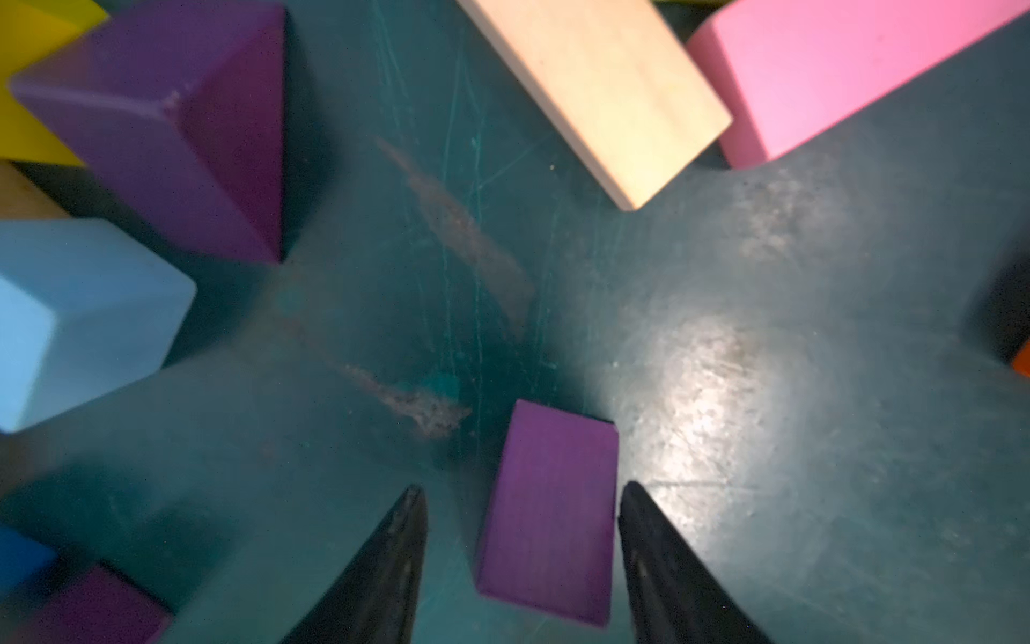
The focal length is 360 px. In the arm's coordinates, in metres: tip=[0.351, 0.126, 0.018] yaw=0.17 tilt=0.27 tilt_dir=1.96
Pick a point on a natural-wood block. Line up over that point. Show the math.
Natural-wood block: pixel (596, 95)
Going straight down, the gripper lands at: (516, 512)
Offset right in the picture ≈ 0.016 m
Offset up in the picture ≈ 0.093 m
Picture right, in the arm's axes = (cos(yaw), sin(yaw)) = (cos(0.17), sin(0.17)) = (0.986, 0.169)
Picture up, in the arm's axes = (-sin(yaw), cos(yaw)) = (-0.169, 0.986)
Move = offset right · picture right + offset up · picture up = 0.016 · (0.986, 0.169) + 0.093 · (-0.169, 0.986) = (0.000, 0.094) m
Goal = tip + move = (0.351, 0.126) + (0.000, 0.094) = (0.351, 0.220) m
Distance to move = √(0.000² + 0.094²) = 0.094 m
Already lined up (within 0.02 m)? 0.094 ≥ 0.02, so no
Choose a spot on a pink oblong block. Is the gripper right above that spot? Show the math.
Pink oblong block: pixel (835, 73)
Going straight down, the gripper lands at: (516, 512)
Offset right in the picture ≈ 0.061 m
Offset up in the picture ≈ 0.096 m
Picture right, in the arm's axes = (cos(yaw), sin(yaw)) = (cos(0.17), sin(0.17)) = (0.986, 0.169)
Picture up, in the arm's axes = (-sin(yaw), cos(yaw)) = (-0.169, 0.986)
Move = offset right · picture right + offset up · picture up = 0.061 · (0.986, 0.169) + 0.096 · (-0.169, 0.986) = (0.044, 0.105) m
Goal = tip + move = (0.351, 0.126) + (0.044, 0.105) = (0.395, 0.231) m
Distance to move = √(0.044² + 0.105²) = 0.114 m
Lined up (within 0.02 m)? 0.114 ≥ 0.02, so no
